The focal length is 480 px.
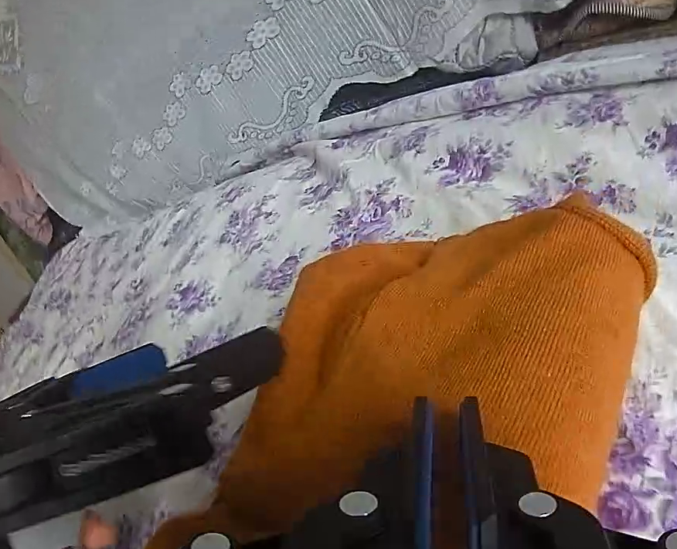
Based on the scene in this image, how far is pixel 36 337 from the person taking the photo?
0.758 metres

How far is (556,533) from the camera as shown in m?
0.062

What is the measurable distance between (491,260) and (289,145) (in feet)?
1.512

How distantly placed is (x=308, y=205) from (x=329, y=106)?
0.247 metres

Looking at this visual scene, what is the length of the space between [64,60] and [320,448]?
35.60 inches

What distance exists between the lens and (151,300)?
1.555 ft

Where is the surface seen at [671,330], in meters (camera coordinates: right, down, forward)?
(0.133, 0.023, 0.157)

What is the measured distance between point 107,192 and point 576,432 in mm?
1020

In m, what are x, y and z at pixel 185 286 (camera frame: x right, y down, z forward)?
(-0.149, 0.010, 0.446)

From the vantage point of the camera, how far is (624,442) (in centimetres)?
13.9

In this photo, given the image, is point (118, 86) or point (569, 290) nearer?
point (569, 290)

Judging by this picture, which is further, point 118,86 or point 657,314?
point 118,86

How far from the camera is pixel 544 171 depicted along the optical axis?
0.272 metres

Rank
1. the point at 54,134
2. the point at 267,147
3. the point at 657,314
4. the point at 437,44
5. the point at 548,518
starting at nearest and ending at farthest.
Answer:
1. the point at 548,518
2. the point at 657,314
3. the point at 437,44
4. the point at 267,147
5. the point at 54,134

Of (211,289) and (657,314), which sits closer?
(657,314)

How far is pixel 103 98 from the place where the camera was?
75.4 centimetres

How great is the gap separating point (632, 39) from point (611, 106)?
0.663 feet

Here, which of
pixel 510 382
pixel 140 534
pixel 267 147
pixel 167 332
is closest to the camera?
pixel 510 382

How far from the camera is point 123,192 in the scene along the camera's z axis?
0.902 m

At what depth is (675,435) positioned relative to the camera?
127mm

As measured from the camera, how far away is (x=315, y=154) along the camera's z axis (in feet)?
1.668

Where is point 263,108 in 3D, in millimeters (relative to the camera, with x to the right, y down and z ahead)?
(-116, -238, 659)

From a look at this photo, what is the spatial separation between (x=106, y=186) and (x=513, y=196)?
888mm
